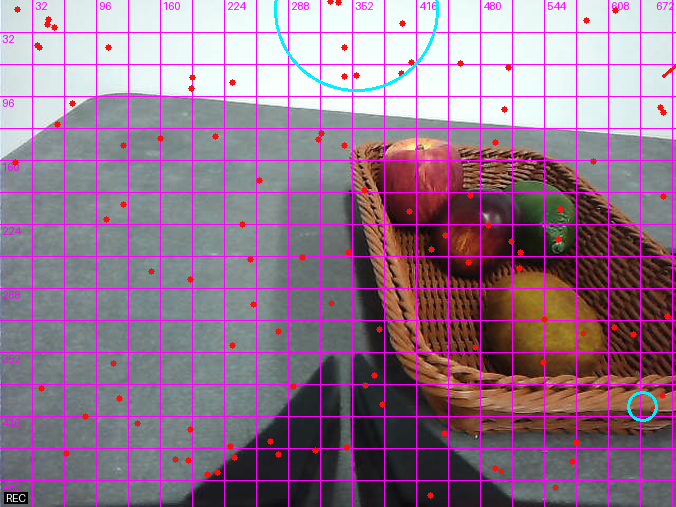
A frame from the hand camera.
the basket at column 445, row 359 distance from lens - 20.3 cm
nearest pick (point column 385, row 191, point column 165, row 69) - point column 385, row 191
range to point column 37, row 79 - 64.7 cm
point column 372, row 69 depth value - 67.7 cm
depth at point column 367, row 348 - 29.4 cm
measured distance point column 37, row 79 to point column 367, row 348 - 62.7 cm
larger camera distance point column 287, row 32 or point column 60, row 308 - point column 287, row 32
